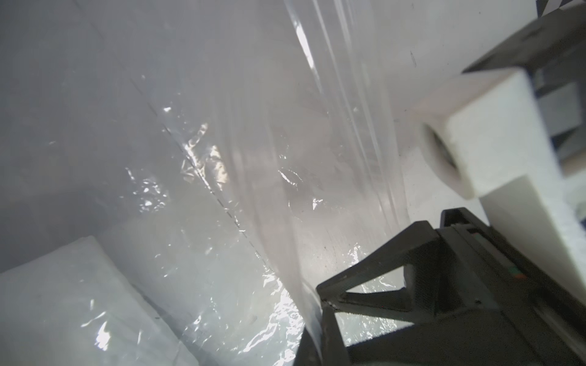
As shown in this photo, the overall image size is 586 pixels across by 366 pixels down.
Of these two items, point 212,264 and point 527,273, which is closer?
point 527,273

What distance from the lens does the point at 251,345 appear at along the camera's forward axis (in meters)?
0.204

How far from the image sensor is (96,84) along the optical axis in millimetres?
148

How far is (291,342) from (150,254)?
0.537 feet

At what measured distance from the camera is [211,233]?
17.8cm

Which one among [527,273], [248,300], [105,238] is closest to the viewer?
[527,273]

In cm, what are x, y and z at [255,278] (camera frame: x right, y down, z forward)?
(-4.2, 8.3, 19.8)

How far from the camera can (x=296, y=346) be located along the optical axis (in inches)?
8.77

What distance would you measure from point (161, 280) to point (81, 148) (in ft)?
0.359

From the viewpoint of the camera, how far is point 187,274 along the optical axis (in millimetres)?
175

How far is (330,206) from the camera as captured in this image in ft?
0.717

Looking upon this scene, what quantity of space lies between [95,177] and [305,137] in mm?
168

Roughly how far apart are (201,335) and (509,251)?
0.748 feet

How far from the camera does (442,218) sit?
12.4 centimetres

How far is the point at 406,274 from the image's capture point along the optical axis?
136 millimetres

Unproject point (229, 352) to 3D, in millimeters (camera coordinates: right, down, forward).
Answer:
(-67, 149, 197)

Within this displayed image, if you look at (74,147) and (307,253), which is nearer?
(74,147)

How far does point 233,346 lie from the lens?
0.197 meters

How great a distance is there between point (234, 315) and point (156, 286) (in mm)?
72

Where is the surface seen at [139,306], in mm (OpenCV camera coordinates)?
(-127, 89, 162)

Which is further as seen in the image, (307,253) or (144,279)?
(307,253)

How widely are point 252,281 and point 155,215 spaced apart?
10.0cm

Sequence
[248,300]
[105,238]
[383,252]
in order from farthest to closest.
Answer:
[248,300] → [105,238] → [383,252]
